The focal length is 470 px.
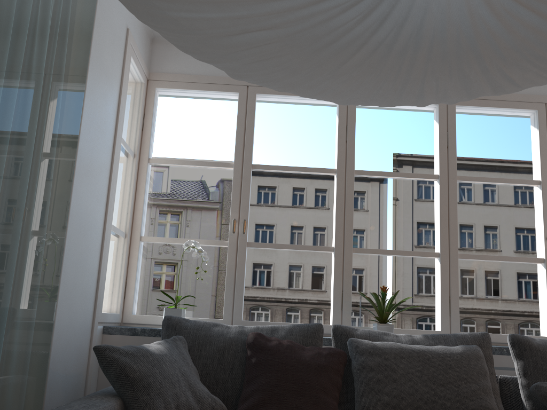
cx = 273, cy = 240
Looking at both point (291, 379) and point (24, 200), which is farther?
point (291, 379)

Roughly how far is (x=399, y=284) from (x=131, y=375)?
2073 inches

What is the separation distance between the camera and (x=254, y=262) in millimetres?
60103

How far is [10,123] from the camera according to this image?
160 cm

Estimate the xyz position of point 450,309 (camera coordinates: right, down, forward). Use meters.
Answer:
(1.13, 0.44, 3.01)

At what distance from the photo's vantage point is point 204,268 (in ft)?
197

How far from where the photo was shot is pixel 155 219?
61.4 metres

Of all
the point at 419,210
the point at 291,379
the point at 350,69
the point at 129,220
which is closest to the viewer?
the point at 350,69

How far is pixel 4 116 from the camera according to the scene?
1560 millimetres

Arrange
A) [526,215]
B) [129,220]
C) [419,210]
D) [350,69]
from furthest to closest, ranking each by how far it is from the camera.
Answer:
[419,210], [526,215], [129,220], [350,69]

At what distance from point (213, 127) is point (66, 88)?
28889 millimetres

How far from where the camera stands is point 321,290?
57.4 m

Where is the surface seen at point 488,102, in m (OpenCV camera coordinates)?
(1.49, -0.95, 3.26)

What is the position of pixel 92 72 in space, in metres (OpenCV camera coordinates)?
(-0.87, -0.81, 2.28)

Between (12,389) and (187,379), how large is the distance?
0.66 metres

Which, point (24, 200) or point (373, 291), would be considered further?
point (373, 291)

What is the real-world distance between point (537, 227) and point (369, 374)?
3224cm

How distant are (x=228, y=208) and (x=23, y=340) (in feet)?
194

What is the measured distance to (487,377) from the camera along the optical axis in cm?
218

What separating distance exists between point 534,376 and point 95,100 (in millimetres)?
2544

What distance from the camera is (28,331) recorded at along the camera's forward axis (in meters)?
1.80

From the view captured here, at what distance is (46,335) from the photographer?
195 centimetres
